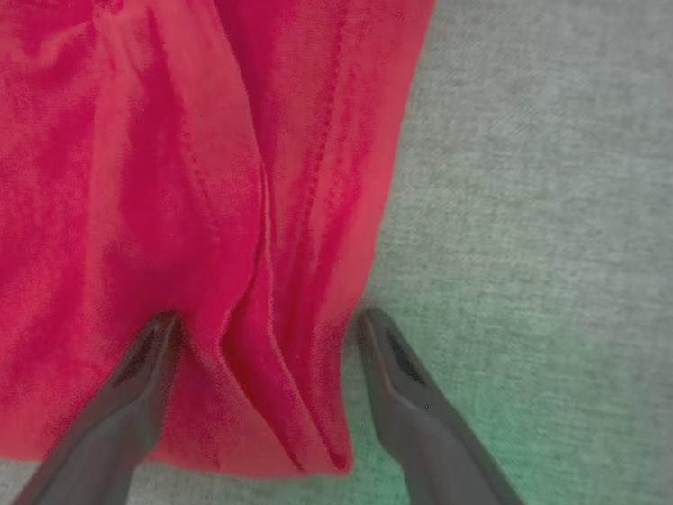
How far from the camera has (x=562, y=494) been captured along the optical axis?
0.332 feet

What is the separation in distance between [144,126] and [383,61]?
0.053 meters

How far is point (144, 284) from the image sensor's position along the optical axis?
92 mm

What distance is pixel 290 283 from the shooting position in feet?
0.310

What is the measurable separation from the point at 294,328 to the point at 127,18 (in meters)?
0.076

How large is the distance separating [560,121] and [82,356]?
0.117 meters

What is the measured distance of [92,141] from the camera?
0.091 metres

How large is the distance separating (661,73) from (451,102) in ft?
0.152

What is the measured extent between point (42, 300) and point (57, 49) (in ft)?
0.189

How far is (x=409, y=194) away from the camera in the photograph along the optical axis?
0.101 m

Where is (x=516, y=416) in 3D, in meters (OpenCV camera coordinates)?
(0.037, 0.034, 0.101)

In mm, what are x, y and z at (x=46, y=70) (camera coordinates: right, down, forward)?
(-65, -41, 89)

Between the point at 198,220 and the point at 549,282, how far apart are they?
2.98 inches

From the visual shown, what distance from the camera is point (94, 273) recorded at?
0.089 m

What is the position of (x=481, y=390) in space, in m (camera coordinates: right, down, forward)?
(0.030, 0.029, 0.100)

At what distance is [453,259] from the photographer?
10.1 centimetres

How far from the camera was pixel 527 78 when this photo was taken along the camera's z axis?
105 millimetres

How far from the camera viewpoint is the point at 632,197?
0.342 feet
